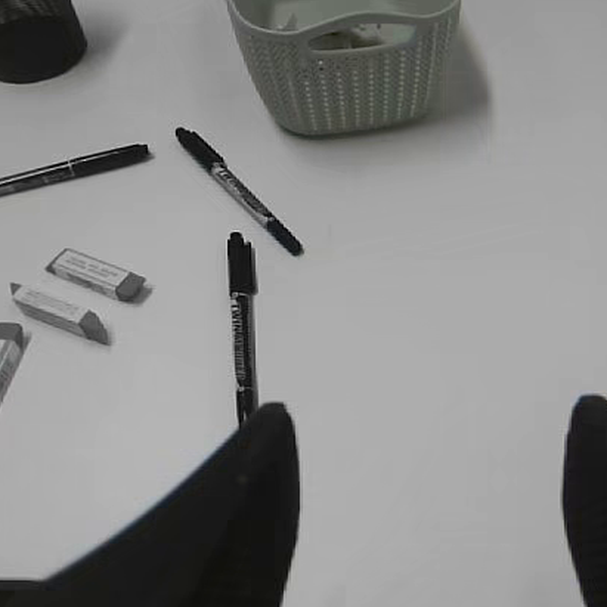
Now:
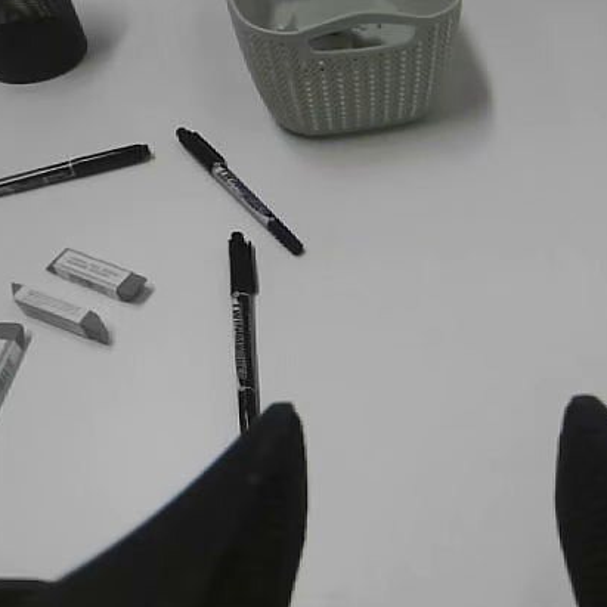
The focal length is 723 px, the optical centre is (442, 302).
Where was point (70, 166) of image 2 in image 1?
[69, 165]
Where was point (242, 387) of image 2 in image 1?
[241, 388]
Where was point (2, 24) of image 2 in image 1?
[1, 23]
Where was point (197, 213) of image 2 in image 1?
[196, 213]
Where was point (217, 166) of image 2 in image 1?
[217, 166]
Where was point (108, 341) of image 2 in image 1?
[107, 342]
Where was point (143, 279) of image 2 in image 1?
[142, 280]
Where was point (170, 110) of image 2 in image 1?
[169, 109]
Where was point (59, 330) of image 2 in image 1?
[58, 330]
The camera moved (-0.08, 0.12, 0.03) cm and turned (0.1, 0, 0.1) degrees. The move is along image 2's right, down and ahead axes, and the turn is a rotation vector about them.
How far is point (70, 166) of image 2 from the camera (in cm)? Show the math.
Match in image 1: (69, 165)
Lens distortion: small
Corrected for the turn = (69, 165) rotated by (-0.1, 0, -0.1) degrees = (69, 167)
Disparity in x = 69 - 70 = -1 px, too small to triangulate
Estimated depth ≈ 47.8 cm
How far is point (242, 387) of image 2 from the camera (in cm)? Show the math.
Match in image 1: (241, 388)
Lens distortion: small
Corrected for the turn = (241, 388) rotated by (-0.1, 0, -0.1) degrees = (241, 390)
Disparity in y = 390 - 387 = 3 px, too small to triangulate
Estimated depth ≈ 38.3 cm
